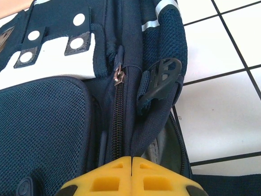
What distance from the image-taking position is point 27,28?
22.2 centimetres

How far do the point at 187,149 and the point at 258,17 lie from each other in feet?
0.686

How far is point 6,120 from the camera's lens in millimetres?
141

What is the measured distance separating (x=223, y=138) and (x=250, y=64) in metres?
0.103

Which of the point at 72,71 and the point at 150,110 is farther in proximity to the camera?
the point at 72,71

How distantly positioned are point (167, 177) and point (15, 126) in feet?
0.410

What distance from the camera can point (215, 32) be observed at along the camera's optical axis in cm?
25.5

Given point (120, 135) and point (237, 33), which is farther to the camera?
point (237, 33)

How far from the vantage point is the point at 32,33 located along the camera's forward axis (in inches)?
8.26

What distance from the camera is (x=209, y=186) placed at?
0.179m

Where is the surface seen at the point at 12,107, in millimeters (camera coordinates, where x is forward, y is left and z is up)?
(144, 98, -8)

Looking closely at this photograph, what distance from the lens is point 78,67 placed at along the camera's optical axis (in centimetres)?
15.9

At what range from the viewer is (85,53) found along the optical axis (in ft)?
0.536

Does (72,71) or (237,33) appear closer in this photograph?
(72,71)

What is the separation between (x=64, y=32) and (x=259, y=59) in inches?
9.38

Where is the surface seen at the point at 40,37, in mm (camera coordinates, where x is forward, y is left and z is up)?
(199, 102, 68)

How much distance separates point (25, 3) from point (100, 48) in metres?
0.411

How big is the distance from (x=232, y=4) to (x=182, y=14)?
0.072m

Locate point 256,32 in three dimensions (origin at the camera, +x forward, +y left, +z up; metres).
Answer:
(0.238, -0.171, 0.088)

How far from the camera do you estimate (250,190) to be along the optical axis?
0.549 feet

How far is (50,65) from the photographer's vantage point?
0.171 m

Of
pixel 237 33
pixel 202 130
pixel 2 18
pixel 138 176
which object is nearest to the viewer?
pixel 138 176

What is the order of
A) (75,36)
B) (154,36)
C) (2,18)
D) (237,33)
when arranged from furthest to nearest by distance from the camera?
(2,18) → (237,33) → (75,36) → (154,36)
